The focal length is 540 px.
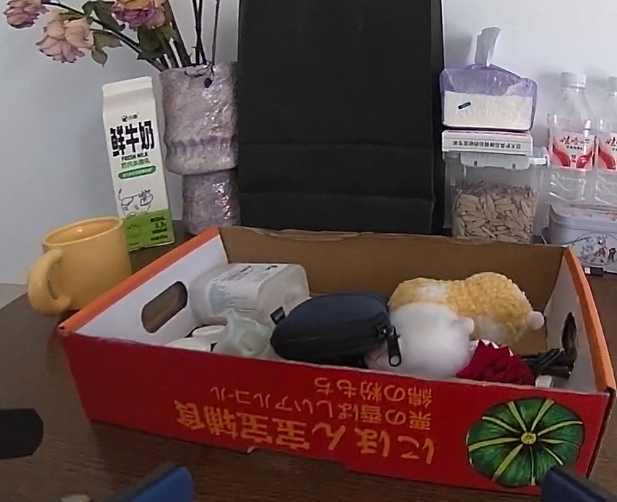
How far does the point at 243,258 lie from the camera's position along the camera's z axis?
51.8cm

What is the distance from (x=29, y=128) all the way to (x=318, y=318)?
91.0 cm

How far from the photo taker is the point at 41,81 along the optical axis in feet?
2.994

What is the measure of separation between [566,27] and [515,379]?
0.528m

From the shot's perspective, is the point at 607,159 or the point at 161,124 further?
the point at 161,124

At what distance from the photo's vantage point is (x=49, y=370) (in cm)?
41.7

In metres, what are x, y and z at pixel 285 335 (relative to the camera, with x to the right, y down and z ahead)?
(-0.014, 0.048, 0.306)

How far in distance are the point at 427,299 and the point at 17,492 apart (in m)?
0.294

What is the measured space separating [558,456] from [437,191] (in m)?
0.427

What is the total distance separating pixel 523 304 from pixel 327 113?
0.376m

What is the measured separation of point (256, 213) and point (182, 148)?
0.446 ft

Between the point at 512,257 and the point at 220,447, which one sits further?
the point at 512,257

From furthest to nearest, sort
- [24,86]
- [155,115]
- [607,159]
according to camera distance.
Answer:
1. [24,86]
2. [155,115]
3. [607,159]

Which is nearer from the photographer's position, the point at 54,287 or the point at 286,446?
the point at 286,446

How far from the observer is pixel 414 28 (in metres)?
0.561

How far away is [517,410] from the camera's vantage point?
228 mm

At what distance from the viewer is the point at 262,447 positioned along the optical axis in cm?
29.4

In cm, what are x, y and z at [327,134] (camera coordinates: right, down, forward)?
(2.1, -14.2, 64.4)

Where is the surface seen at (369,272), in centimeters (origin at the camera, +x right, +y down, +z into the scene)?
(5.4, 1.9, 47.7)

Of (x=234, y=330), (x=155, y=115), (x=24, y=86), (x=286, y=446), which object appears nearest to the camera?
(x=286, y=446)

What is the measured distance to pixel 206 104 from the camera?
26.80 inches

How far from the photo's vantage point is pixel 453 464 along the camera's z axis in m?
0.251

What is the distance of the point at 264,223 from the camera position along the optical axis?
707 mm
